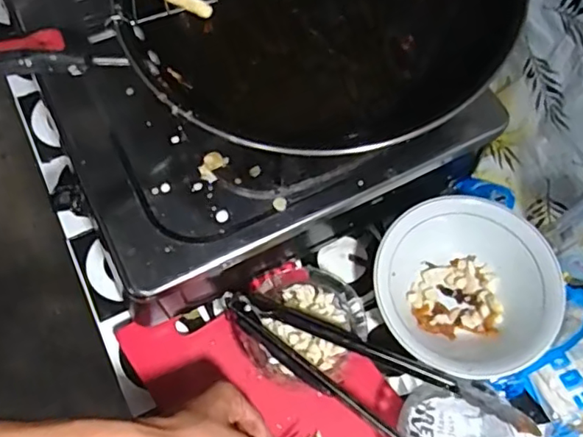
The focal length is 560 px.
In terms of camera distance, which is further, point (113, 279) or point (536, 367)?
point (113, 279)

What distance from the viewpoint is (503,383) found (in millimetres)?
494

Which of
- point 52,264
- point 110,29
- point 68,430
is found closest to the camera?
point 68,430

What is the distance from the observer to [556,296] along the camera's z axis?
1.647 ft

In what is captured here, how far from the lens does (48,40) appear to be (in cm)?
39.0

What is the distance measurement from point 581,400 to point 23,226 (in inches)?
52.25

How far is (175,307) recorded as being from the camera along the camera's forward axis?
52.9cm

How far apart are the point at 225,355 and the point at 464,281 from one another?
0.24 metres

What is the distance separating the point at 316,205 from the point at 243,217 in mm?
62

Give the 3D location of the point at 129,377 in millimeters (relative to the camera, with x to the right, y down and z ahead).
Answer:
(-153, 150, 534)

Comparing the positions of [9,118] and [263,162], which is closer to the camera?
[263,162]

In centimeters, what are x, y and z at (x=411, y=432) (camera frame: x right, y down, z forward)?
(10.1, 18.0, 47.6)

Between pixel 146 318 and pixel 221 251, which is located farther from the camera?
pixel 146 318

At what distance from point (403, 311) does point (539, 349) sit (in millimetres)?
120

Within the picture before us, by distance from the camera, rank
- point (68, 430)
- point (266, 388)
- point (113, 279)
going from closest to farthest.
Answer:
point (68, 430), point (266, 388), point (113, 279)

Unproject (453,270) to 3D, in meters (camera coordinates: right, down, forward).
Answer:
(0.162, 0.052, 0.561)

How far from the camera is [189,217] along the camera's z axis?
476 millimetres

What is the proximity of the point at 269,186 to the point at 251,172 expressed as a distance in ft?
0.06

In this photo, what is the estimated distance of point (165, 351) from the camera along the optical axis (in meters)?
0.53

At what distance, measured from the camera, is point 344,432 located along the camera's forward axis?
1.666ft

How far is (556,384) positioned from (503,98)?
31.1 centimetres

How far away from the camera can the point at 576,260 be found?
1.661ft

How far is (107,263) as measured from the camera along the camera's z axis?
22.81 inches
